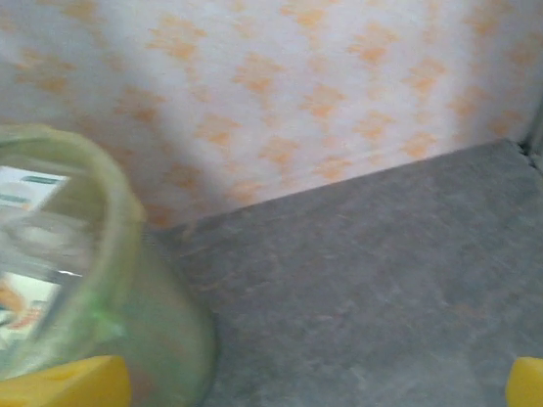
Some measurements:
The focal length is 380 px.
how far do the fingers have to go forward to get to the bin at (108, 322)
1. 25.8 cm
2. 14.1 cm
2

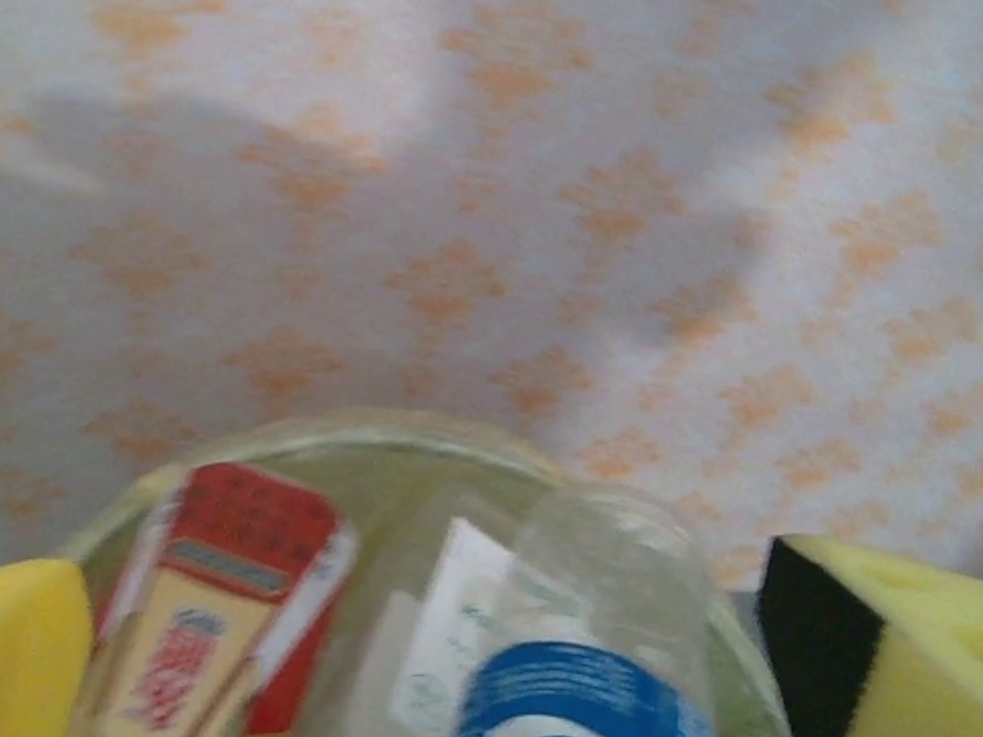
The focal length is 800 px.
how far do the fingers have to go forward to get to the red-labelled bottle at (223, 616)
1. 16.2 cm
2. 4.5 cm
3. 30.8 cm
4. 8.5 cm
4

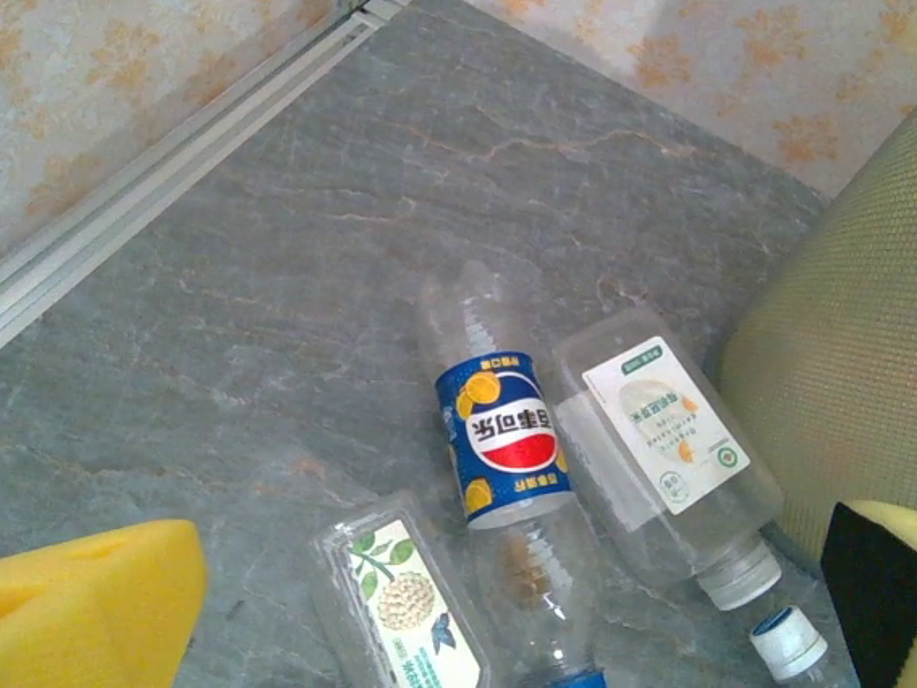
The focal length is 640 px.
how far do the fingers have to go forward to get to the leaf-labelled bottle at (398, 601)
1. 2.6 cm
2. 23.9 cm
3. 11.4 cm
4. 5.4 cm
3

